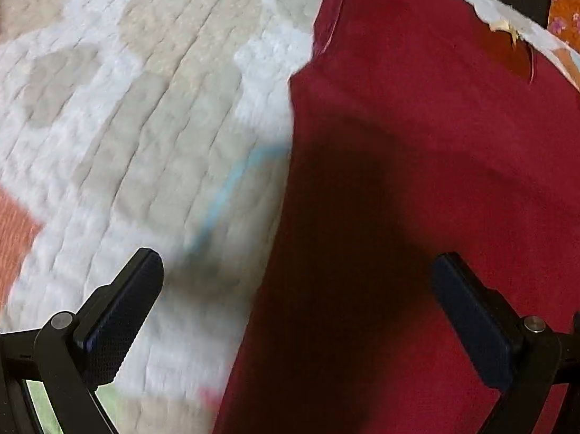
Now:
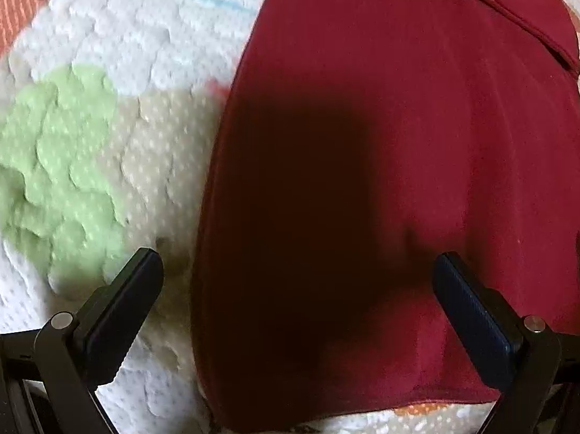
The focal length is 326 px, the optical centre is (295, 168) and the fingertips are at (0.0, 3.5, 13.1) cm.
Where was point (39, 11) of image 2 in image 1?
[25, 256]
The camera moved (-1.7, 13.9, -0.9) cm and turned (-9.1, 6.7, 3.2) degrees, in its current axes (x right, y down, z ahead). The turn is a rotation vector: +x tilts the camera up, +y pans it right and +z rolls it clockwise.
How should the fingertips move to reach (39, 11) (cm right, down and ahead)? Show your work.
Same point in image 1: (25, 256)
Lens distortion: too large to triangulate
Estimated depth: about 13.8 cm
Right of the camera: about -16.0 cm
Down from the camera: about -9.8 cm
From the fingertips = (right, down, depth) - fingertips = (-16.0, -9.8, 13.8) - (0.0, 3.5, 13.1) = (-16.0, -13.3, 0.7) cm
Is that point where the fingertips would close? no
